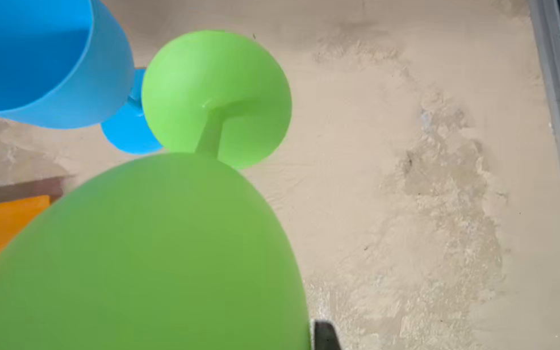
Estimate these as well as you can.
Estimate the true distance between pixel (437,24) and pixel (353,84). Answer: About 102 millimeters apart.
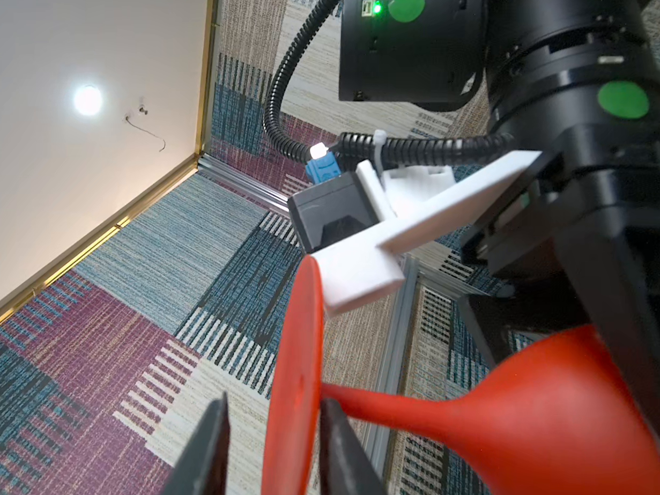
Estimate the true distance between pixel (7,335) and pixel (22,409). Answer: About 113 millimeters apart.
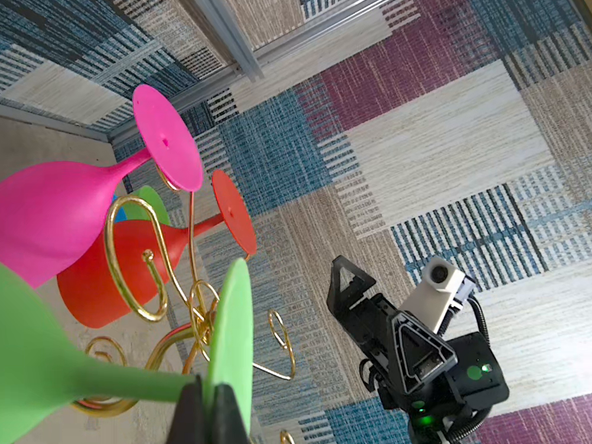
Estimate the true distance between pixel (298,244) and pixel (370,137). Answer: About 257 millimeters apart.
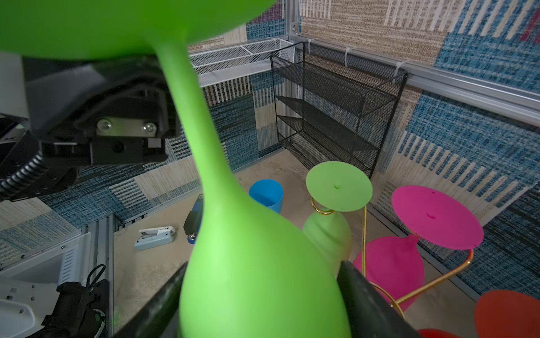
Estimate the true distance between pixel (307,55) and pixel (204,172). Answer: About 631 millimeters apart.
